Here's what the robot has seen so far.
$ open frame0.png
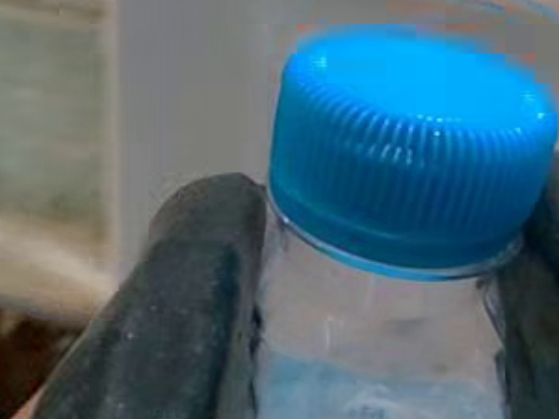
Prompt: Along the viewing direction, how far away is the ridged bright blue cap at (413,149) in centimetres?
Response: 6.7

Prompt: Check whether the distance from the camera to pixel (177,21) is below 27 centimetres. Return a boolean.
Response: False

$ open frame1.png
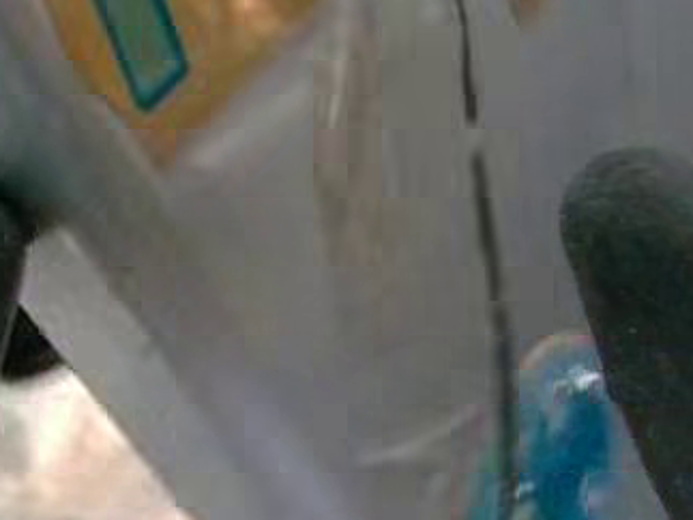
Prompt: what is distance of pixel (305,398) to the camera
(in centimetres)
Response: 12.2

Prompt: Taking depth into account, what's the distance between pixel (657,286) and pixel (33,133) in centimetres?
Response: 6.4

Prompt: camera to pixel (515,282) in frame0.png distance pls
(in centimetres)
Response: 7.9

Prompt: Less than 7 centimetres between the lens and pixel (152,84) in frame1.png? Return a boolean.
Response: False

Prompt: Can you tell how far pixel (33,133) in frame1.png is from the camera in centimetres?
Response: 8.7

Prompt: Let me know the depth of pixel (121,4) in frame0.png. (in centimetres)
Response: 37.2

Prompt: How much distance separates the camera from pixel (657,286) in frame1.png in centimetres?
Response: 8.5

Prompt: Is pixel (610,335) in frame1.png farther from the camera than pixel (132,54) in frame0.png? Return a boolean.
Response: False

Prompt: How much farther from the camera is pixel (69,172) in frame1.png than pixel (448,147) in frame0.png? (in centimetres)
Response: 2.3

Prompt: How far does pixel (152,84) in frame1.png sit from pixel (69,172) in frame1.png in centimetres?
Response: 1.3

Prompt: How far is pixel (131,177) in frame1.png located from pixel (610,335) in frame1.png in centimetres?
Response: 5.5

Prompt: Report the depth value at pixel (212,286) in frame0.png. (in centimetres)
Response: 6.8

